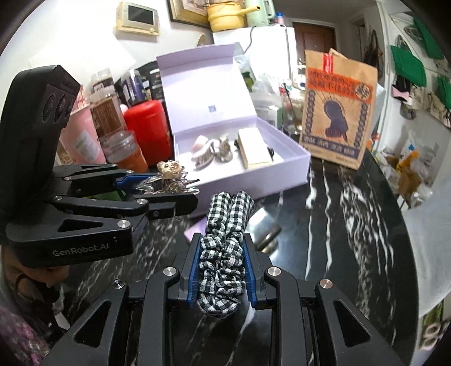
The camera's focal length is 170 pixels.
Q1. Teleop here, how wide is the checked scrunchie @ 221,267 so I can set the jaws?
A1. 0.025 m

